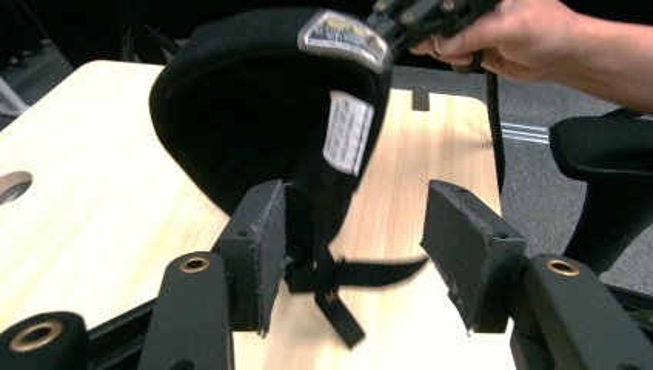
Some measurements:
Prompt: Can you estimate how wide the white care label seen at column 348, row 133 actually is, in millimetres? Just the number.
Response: 23

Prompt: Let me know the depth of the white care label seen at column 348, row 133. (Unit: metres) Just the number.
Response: 0.179

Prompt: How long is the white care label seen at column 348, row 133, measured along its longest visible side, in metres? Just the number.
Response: 0.040

